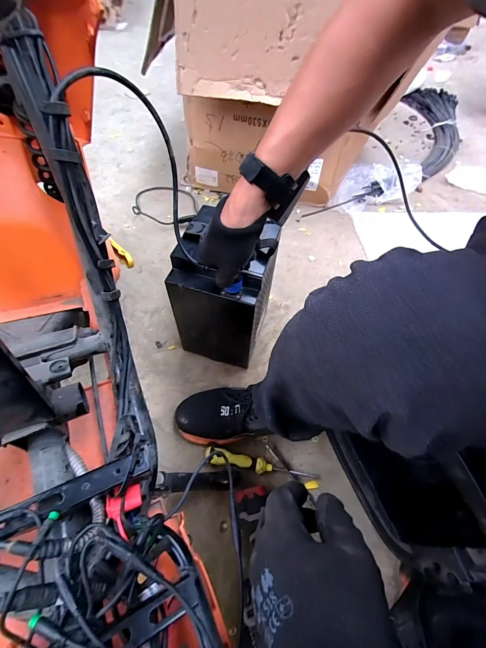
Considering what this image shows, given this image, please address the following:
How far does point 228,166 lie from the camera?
3.028 ft

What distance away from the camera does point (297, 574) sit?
0.17 metres

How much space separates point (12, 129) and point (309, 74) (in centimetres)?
34.4

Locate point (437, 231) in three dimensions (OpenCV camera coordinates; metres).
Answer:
(0.673, -0.320, 0.990)

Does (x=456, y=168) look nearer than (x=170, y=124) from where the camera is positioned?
Yes

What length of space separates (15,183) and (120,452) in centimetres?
34.4

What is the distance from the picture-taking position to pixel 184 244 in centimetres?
47.0

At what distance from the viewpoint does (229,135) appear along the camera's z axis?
2.766 feet

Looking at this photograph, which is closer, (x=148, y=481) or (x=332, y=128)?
(x=332, y=128)

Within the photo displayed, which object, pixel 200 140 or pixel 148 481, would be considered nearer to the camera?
pixel 148 481

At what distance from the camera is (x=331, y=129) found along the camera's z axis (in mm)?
283

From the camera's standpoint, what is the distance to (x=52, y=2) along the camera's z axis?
298 millimetres

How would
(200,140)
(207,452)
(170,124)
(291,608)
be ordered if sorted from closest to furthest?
(291,608) → (207,452) → (200,140) → (170,124)

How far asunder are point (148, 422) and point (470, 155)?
1.64 m

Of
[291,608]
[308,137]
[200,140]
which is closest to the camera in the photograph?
[291,608]

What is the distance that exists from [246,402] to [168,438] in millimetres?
188

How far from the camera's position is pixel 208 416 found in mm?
511

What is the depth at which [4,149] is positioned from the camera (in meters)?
0.34

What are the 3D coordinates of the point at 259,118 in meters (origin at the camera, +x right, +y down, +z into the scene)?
(0.046, -0.571, 0.796)

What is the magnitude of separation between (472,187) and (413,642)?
1.35 m

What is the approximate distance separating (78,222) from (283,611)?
360 millimetres

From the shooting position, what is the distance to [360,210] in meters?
0.98

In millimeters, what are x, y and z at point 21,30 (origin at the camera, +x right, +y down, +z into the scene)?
(-188, -249, 244)
